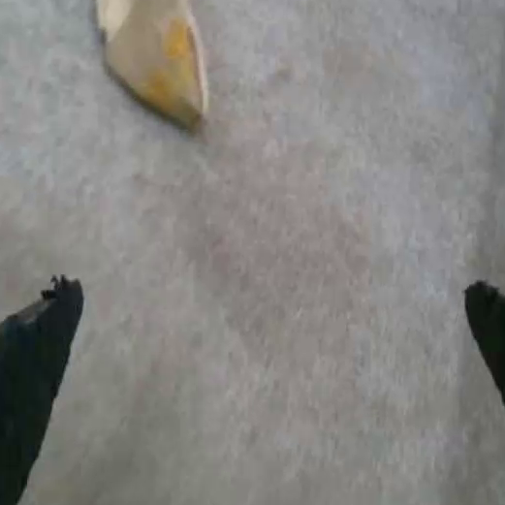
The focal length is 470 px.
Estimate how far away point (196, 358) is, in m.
0.25
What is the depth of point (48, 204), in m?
0.26
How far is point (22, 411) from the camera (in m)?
0.10
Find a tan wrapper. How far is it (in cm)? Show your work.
Pixel: (150, 36)
Opposite edges: (103, 47), (198, 27)
Size in pixels = √((198 − 103)² + (47 − 27)²) = 97 px
True size ≈ 6.2 cm
Depth = focal length × true size / size in pixels = 470 × 6.2 / 97 = 30.0 cm
